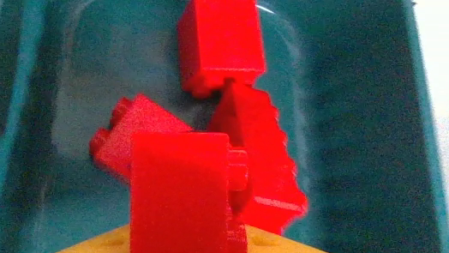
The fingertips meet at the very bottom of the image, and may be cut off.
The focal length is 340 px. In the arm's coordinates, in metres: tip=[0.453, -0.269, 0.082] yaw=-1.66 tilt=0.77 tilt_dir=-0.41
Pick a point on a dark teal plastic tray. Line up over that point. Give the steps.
Dark teal plastic tray: pixel (384, 125)
Where the gripper would land: (181, 242)
Offset right in the image ≈ 0.098 m
Offset up in the image ≈ 0.044 m
Image right, in the arm's axes = (cos(yaw), sin(yaw)) = (cos(-1.66), sin(-1.66)) = (-0.089, -0.996)
Image up, in the arm's axes = (-sin(yaw), cos(yaw)) = (0.996, -0.089)
Move = offset right · image right + offset up · image up = 0.098 · (-0.089, -0.996) + 0.044 · (0.996, -0.089) = (0.035, -0.102) m
New position = tip + move = (0.453, -0.269) + (0.035, -0.102) = (0.488, -0.371) m
Distance to move = √(0.035² + (-0.102)²) = 0.108 m
Lined up already (within 0.02 m)? 0.108 ≥ 0.02, so no
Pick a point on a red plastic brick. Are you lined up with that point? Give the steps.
Red plastic brick: pixel (178, 202)
Where the gripper would land: (181, 242)
Offset right in the image ≈ -0.011 m
Offset up in the image ≈ 0.010 m
Image right, in the arm's axes = (cos(yaw), sin(yaw)) = (cos(-1.66), sin(-1.66)) = (-0.089, -0.996)
Image up, in the arm's axes = (-sin(yaw), cos(yaw)) = (0.996, -0.089)
Move = offset right · image right + offset up · image up = -0.011 · (-0.089, -0.996) + 0.010 · (0.996, -0.089) = (0.011, 0.010) m
New position = tip + move = (0.453, -0.269) + (0.011, 0.010) = (0.464, -0.259) m
Distance to move = √(0.011² + 0.010²) = 0.015 m
Lined up (within 0.02 m)? 0.015 < 0.02, so yes
